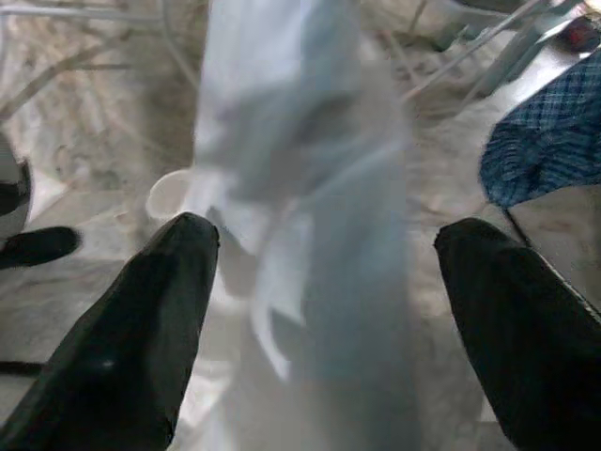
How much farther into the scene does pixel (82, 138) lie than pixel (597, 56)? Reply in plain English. Roughly 36.1 cm.
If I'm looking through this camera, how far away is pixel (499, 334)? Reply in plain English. 7.0 cm from the camera.
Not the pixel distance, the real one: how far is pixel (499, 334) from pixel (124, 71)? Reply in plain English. About 106.7 cm apart.
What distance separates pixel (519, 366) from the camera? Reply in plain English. Approximately 6.4 cm.
